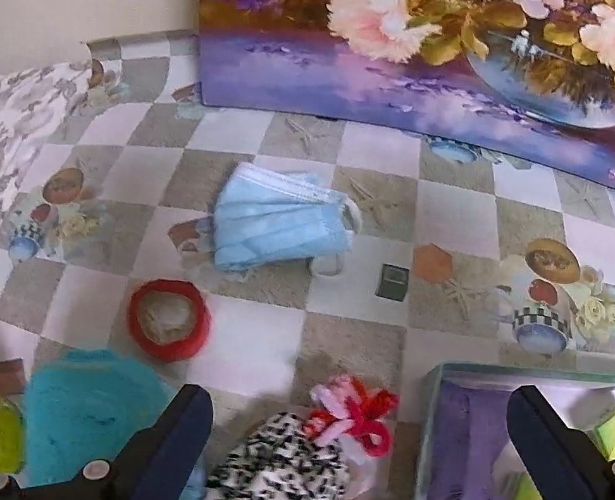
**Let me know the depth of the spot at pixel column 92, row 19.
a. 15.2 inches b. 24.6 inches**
a.

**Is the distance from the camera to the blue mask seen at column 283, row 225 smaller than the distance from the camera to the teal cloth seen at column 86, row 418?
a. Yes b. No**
b.

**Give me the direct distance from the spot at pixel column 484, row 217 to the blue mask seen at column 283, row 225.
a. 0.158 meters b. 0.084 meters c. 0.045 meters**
a.

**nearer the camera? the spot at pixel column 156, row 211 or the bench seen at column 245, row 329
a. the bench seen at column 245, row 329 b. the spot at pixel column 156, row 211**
a.

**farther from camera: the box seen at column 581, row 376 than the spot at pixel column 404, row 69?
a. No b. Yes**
a.

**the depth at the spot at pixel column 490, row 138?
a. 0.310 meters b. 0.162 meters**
a.

